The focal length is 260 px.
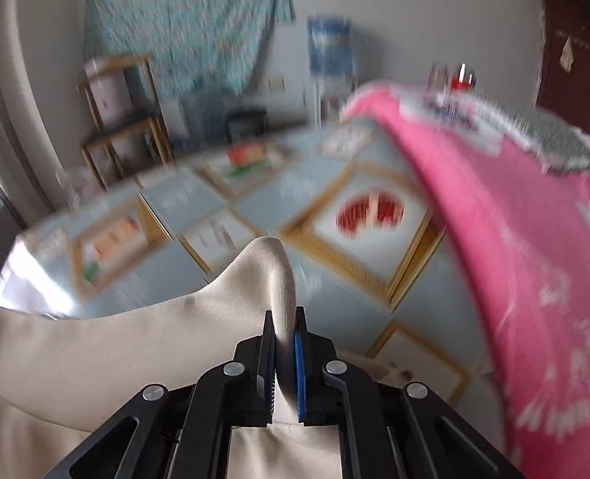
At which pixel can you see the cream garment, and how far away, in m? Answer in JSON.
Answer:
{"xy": [123, 347], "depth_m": 0.129}

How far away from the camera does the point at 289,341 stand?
92 millimetres

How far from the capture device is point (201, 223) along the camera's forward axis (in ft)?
0.899

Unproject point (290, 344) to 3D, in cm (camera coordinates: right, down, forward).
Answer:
(-0.2, 3.9, 9.1)

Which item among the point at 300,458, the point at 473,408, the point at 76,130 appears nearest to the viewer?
the point at 300,458

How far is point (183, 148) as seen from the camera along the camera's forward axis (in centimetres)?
159.8

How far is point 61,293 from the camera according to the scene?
0.686ft

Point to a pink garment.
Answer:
(533, 279)

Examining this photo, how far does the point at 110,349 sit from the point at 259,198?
22.1 centimetres

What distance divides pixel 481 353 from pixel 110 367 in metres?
0.244

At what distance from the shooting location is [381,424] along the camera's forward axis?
0.159 ft

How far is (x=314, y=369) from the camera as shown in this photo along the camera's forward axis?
0.244 feet

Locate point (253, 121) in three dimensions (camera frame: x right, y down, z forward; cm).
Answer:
(-21.7, -64.5, 132.0)

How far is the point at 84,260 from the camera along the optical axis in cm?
24.6

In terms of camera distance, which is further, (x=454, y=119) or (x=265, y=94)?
(x=265, y=94)

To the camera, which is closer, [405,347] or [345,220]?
[405,347]

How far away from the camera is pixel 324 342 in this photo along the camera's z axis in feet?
0.299

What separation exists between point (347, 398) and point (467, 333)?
0.135 m

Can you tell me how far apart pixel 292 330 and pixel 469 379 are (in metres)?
0.126
